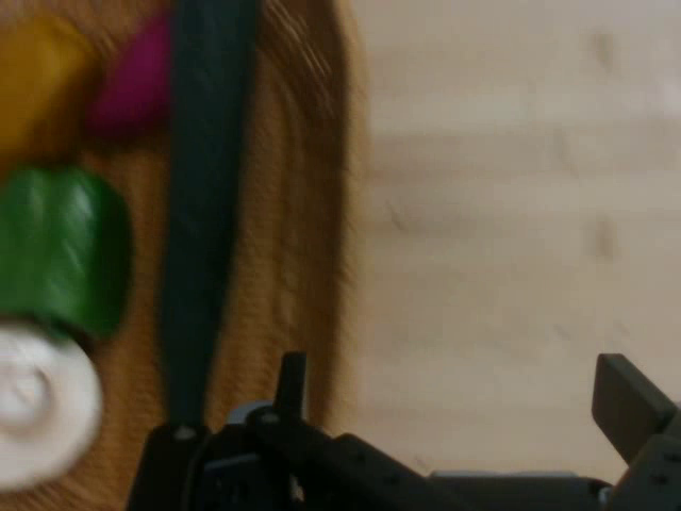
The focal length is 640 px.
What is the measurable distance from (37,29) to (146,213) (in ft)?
0.360

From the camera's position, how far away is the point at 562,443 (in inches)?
12.51

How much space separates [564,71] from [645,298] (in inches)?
4.92

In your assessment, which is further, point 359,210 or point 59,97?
point 59,97

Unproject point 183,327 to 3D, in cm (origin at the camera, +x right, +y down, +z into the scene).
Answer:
(-7.9, 3.7, 32.5)

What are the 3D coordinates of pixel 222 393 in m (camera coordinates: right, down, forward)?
(-0.064, 0.075, 0.350)

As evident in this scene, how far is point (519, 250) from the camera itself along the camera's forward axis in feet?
1.096

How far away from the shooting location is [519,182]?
0.339 m

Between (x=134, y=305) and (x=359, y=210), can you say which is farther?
(x=134, y=305)

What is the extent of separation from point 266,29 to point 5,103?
0.139 metres

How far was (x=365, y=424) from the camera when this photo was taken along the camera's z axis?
1.100 feet

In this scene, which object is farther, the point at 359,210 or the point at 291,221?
the point at 291,221

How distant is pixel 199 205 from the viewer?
306 millimetres

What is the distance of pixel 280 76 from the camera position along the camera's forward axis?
0.358 meters

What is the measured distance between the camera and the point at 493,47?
1.154 ft

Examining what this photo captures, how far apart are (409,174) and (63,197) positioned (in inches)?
7.17

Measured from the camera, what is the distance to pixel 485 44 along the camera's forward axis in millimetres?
353

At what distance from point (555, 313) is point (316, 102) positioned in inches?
6.49

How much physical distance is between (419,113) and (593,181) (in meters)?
0.097

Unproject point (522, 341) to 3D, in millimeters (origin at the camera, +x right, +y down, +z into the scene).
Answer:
(92, 44, 327)

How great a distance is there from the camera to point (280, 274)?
0.353 m
